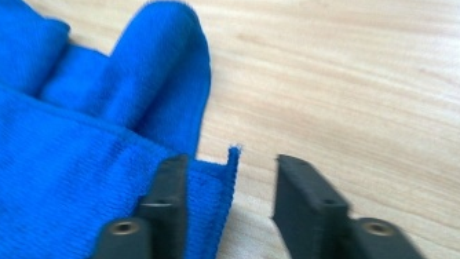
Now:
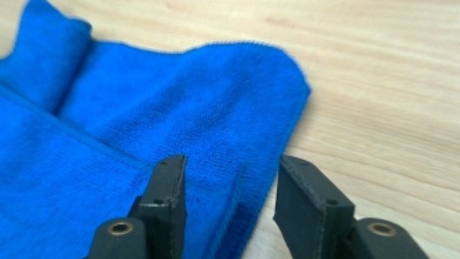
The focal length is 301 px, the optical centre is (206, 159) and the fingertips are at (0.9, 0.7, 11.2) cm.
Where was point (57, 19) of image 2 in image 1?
[32, 17]
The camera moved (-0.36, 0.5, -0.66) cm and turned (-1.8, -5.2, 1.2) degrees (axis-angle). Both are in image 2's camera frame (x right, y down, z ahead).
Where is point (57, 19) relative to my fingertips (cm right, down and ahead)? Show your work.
In image 1: (32, 17)
Lens distortion: small
Without the rotation = (32, 17) rotated by (1.8, 5.2, -1.2) degrees = (62, 16)
Shift in x = 62 − 57 = 5 px, too small to triangulate
Estimated depth ≈ 23.4 cm
Right of the camera ≈ -11.7 cm
Down from the camera ≈ -11.0 cm
Offset = (right, down, depth) − fingertips = (-11.7, -11.0, 23.4) − (0.9, 0.7, 11.2) = (-12.6, -11.7, 12.2) cm
Between the fingers? no
